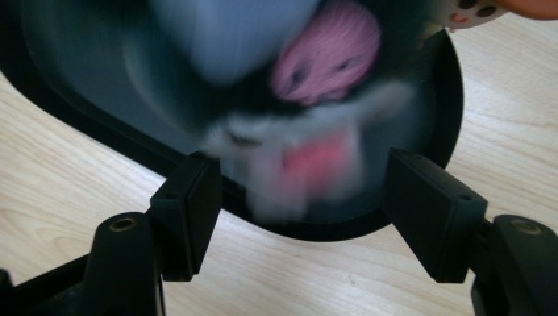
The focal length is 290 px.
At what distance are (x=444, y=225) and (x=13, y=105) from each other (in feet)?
0.89

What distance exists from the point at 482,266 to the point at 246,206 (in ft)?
0.47

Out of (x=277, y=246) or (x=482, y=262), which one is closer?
(x=482, y=262)

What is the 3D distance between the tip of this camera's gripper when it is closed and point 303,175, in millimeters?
78

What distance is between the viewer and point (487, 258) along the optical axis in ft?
0.22

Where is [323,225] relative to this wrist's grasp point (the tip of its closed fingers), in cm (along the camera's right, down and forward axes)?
(2.1, 3.9, 7.9)

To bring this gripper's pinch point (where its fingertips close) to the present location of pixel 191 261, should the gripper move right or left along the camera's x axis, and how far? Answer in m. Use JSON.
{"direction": "left", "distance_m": 0.032}

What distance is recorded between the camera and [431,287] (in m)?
0.19

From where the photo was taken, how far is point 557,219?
18.1cm

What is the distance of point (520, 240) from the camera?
6.0 centimetres

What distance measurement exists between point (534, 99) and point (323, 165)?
13.8cm

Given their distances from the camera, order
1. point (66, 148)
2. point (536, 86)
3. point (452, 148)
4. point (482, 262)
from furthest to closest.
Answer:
point (66, 148) → point (536, 86) → point (452, 148) → point (482, 262)

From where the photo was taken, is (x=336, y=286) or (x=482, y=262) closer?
(x=482, y=262)

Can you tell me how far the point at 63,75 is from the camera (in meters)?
0.20

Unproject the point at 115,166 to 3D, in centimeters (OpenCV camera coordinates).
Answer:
(-11.5, 0.6, 20.1)

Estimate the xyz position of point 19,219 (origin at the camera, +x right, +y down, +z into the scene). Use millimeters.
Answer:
(-191, 45, 210)

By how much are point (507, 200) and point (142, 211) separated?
24.4cm

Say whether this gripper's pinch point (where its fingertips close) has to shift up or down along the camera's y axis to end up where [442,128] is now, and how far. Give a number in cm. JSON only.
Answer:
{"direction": "up", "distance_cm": 2.4}

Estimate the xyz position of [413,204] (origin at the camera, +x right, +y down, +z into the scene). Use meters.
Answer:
(0.041, 0.014, 0.087)

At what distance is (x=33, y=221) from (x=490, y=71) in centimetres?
33.1

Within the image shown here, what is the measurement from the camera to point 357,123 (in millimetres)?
184

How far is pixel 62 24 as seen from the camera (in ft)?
0.64

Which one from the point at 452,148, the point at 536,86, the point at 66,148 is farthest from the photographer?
the point at 66,148

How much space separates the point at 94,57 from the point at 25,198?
11.6 cm

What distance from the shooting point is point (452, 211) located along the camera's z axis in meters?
0.07

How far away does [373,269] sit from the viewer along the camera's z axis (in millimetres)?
192

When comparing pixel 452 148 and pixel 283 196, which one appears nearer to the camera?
pixel 452 148
